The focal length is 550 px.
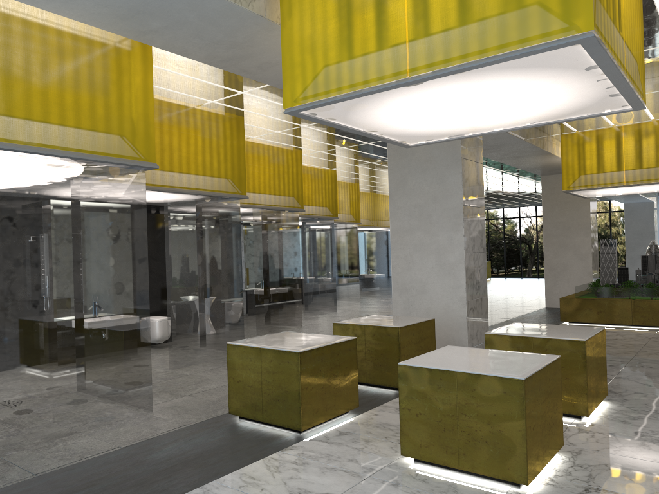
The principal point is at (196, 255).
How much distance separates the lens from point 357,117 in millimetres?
6982

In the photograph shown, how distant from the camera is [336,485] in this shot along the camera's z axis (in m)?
5.74

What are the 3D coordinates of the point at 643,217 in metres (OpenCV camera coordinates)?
(30.64, -2.58, 37.63)

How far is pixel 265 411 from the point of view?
7634 millimetres

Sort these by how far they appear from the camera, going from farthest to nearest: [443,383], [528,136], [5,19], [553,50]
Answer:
[528,136]
[5,19]
[443,383]
[553,50]

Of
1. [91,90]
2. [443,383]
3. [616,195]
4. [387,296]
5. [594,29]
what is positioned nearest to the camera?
[594,29]

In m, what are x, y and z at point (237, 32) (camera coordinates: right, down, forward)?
(0.55, -2.93, 7.21)

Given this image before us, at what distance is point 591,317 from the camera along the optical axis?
16753mm

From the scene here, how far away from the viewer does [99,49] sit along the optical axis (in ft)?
26.2

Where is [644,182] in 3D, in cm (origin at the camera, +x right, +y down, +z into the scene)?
(1269, -205, 1553)

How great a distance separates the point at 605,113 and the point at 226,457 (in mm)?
6530

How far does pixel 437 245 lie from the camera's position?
1187 cm

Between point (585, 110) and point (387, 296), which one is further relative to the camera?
point (387, 296)

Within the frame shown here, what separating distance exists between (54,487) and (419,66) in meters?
5.77

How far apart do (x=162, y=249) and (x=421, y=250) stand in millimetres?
6951

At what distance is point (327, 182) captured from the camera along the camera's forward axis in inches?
879

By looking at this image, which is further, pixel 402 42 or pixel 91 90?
pixel 91 90

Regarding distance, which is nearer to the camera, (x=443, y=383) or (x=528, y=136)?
(x=443, y=383)

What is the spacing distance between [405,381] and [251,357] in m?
2.24

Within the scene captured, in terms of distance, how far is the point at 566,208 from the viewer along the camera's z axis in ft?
71.7

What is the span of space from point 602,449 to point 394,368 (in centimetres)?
324

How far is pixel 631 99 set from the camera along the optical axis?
640 cm

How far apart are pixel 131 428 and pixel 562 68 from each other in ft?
22.0
